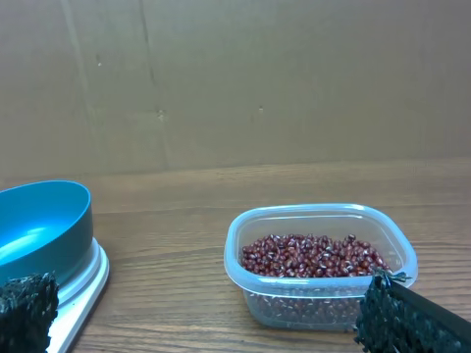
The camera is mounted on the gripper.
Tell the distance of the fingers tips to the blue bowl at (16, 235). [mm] About 383 mm
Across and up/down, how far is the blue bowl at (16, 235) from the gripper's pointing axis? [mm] Left: 244 mm, then down: 158 mm
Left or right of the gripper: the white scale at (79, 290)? Left
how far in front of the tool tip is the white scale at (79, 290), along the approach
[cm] About 17.6 cm
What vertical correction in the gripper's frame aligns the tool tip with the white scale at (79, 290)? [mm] Down: 174 mm
